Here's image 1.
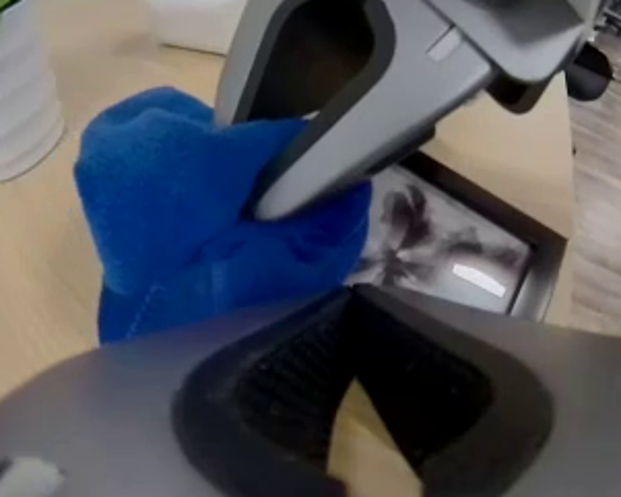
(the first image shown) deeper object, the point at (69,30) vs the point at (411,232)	the point at (69,30)
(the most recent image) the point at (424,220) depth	147 mm
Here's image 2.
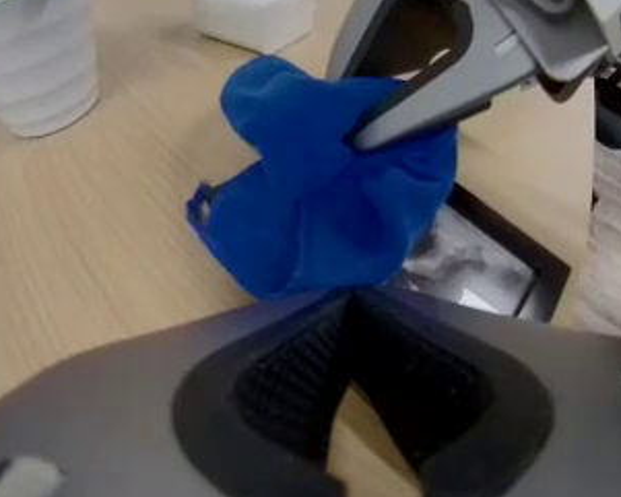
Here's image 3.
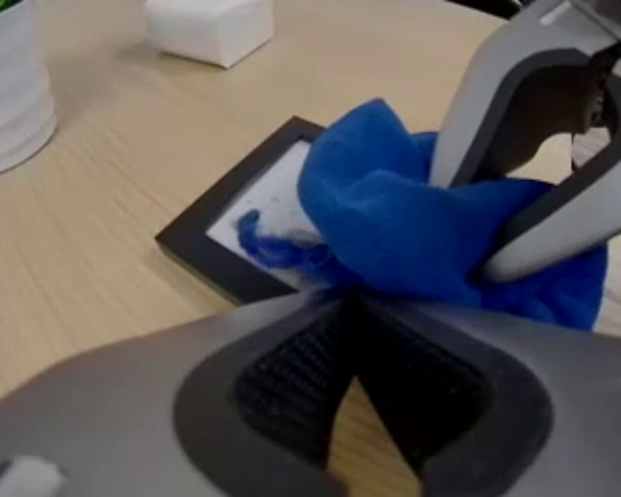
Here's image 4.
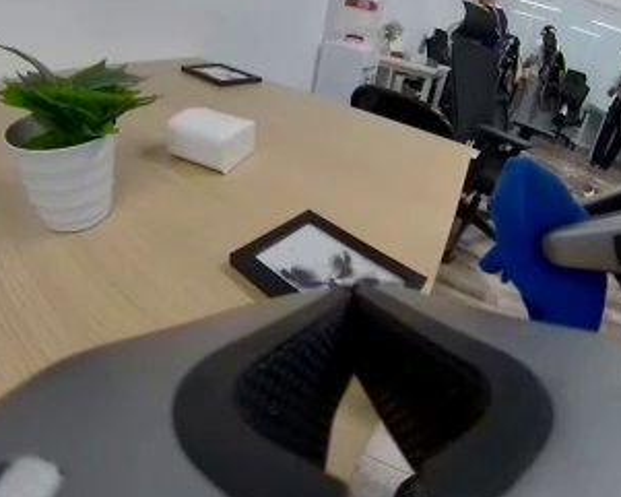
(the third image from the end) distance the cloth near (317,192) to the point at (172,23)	303 mm
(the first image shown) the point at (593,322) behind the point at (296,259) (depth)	743 mm
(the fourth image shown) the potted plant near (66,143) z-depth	225 mm
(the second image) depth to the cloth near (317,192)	146 mm
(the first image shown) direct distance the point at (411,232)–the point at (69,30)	461 mm
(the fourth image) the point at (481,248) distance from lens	1612 mm
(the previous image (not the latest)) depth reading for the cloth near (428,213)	91 mm
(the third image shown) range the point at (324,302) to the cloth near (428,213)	47 mm
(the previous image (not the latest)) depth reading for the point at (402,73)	249 mm
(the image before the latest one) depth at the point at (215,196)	154 mm
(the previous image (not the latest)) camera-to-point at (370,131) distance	113 mm
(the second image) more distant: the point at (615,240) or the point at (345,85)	the point at (615,240)
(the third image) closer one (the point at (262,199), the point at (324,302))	the point at (324,302)
